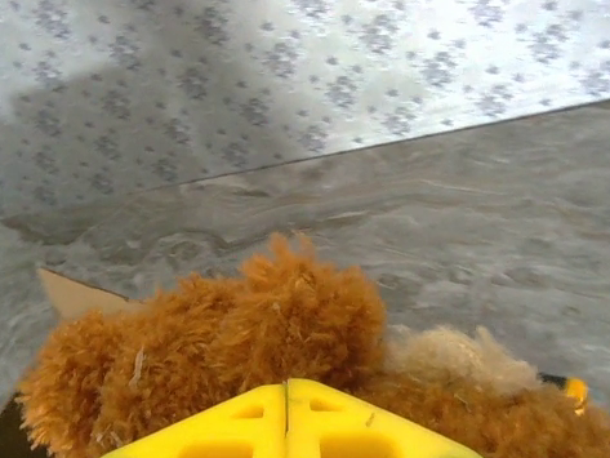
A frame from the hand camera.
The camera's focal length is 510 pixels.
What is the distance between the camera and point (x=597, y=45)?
Around 56 cm
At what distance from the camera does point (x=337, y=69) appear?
Around 59 cm
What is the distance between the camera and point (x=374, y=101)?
Around 63 cm
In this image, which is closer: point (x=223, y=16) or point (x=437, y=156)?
Point (x=223, y=16)
